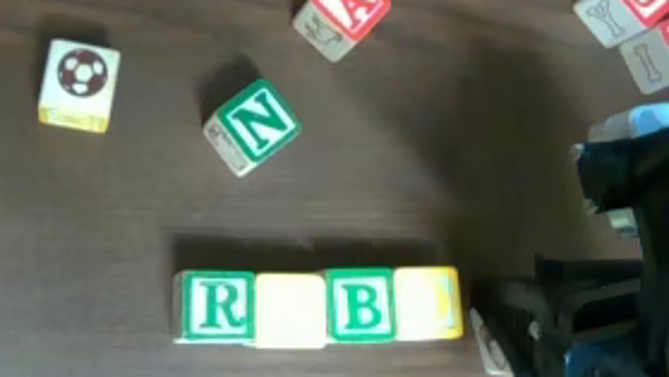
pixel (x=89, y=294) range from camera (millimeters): 329
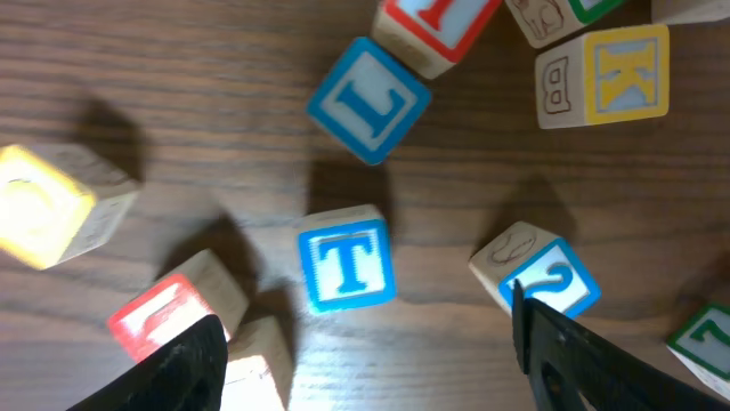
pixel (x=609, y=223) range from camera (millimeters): 163
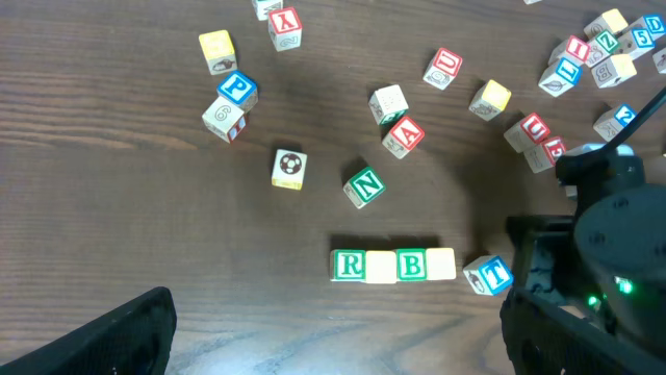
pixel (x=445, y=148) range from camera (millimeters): 396
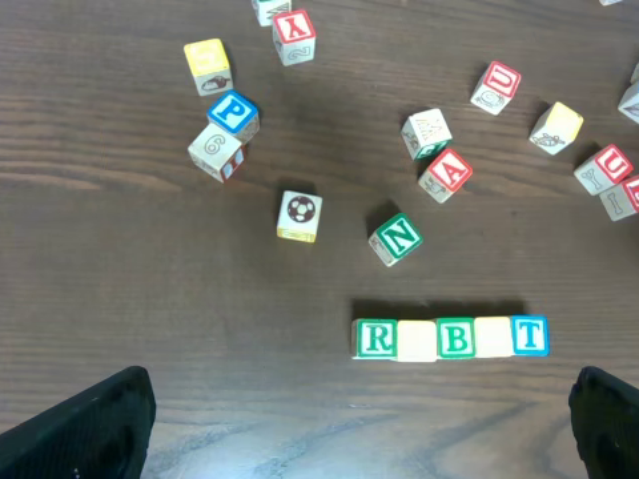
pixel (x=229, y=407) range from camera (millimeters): 324
